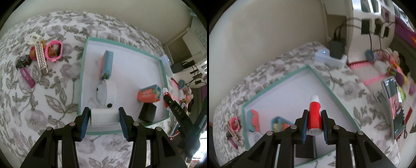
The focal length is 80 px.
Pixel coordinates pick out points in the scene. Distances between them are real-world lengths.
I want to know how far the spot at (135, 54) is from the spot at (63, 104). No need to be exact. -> 27 cm
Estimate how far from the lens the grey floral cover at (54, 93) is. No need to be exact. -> 16 cm
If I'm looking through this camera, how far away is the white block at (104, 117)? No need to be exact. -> 10 cm
